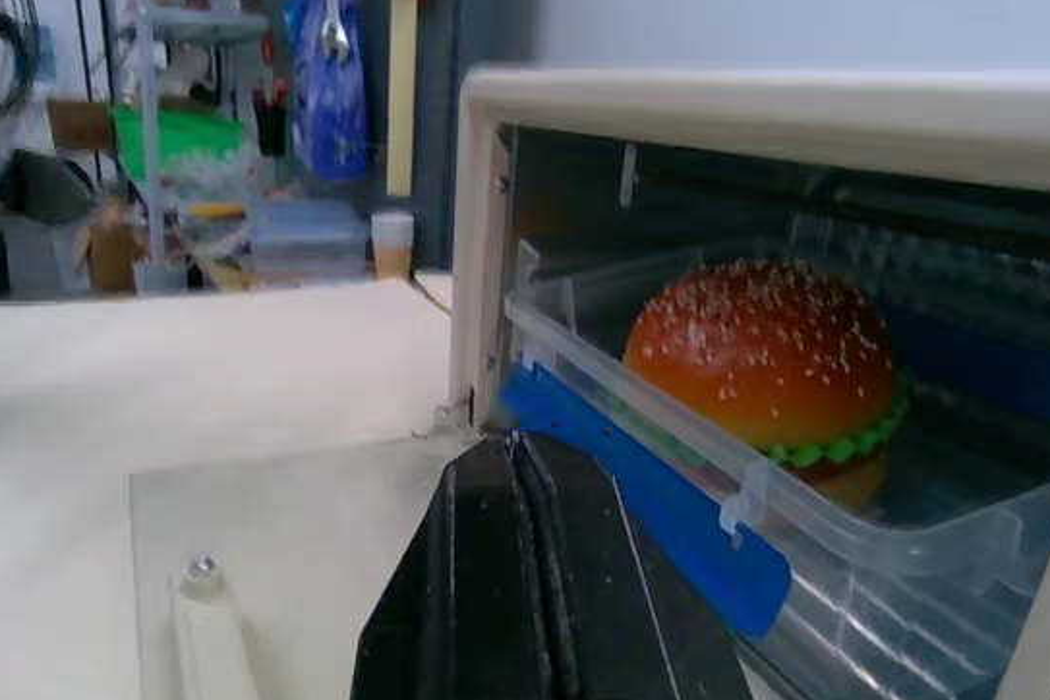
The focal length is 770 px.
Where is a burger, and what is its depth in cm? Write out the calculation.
Location: (762, 349)
Endpoints: (669, 284), (896, 428)
Span in the image = sqrt((896 - 669)**2 + (428 - 284)**2) = 269 px
True span ~ 9.4 cm
Depth = focal length * true span / span in the image = 770 * 9.4 / 269 = 26.9 cm
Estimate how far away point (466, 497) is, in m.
0.075
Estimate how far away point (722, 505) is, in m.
0.240
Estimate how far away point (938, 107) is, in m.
0.153
